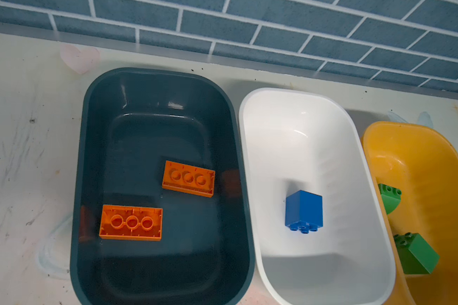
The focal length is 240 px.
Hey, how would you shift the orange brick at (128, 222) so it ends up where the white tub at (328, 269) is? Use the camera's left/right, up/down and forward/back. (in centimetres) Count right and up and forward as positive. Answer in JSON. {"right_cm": 25, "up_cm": -6, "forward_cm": 5}
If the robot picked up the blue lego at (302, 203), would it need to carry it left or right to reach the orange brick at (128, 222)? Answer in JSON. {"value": "left"}
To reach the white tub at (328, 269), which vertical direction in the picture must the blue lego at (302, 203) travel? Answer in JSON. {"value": "down"}
